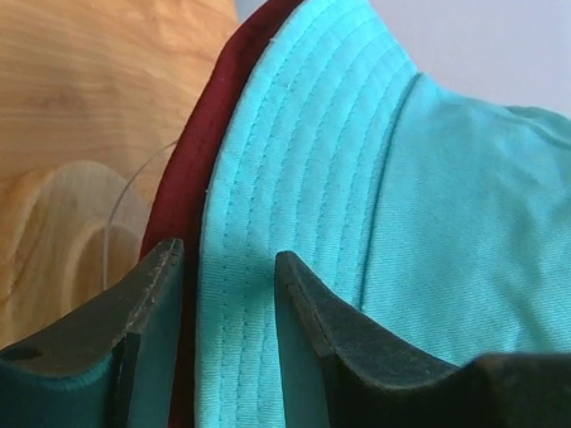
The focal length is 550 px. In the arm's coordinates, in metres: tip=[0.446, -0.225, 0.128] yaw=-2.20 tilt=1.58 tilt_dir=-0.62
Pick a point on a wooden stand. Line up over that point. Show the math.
Wooden stand: pixel (53, 249)
Spot straight below the gripper: (214, 261)
Offset right in the picture ≈ 0.035 m (as if seen from straight overhead; perspective puts the point's pixel left of the landing spot)
Offset up in the picture ≈ 0.048 m
Picture right, in the arm's axes = (cos(yaw), sin(yaw)) = (cos(-2.20), sin(-2.20)) = (-0.589, -0.808)
Picture up, in the arm's axes = (-sin(yaw), cos(yaw)) = (0.808, -0.589)
Move = offset right × picture right + offset up × picture up = 0.035 × (-0.589, -0.808) + 0.048 × (0.808, -0.589) = (0.018, -0.057) m
New position = tip + move = (0.446, -0.225) + (0.018, -0.057) = (0.464, -0.282) m
Distance to move = √(0.018² + (-0.057)²) = 0.060 m
Lined up before moving (within 0.02 m)? 0.060 ≥ 0.02, so no
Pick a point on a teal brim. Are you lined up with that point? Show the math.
Teal brim: pixel (254, 200)
Spot straight below the gripper: (214, 261)
Offset right in the picture ≈ 0.001 m
Offset up in the picture ≈ 0.019 m
Picture right, in the arm's axes = (cos(yaw), sin(yaw)) = (cos(-2.20), sin(-2.20)) = (-0.589, -0.808)
Picture up, in the arm's axes = (-sin(yaw), cos(yaw)) = (0.808, -0.589)
Move = offset right × picture right + offset up × picture up = 0.001 × (-0.589, -0.808) + 0.019 × (0.808, -0.589) = (0.015, -0.012) m
New position = tip + move = (0.446, -0.225) + (0.015, -0.012) = (0.461, -0.237) m
Distance to move = √(0.015² + (-0.012)²) = 0.019 m
Lined up (within 0.02 m)? 0.019 < 0.02, so yes
